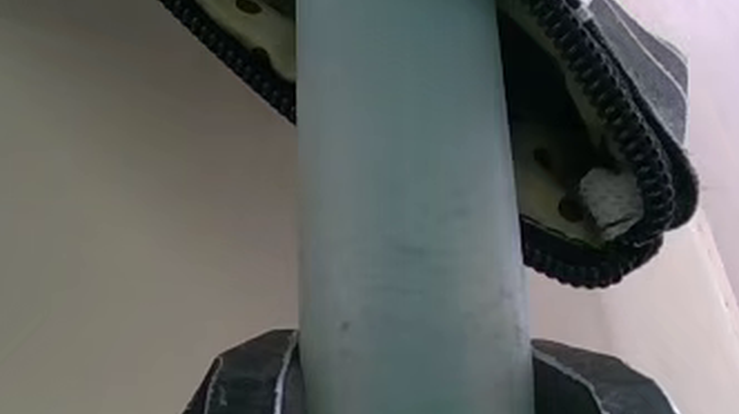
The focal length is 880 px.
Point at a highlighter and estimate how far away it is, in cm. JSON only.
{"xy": [410, 223], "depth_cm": 8.9}
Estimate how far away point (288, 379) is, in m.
0.084
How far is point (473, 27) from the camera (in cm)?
9.6
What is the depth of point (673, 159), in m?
0.094
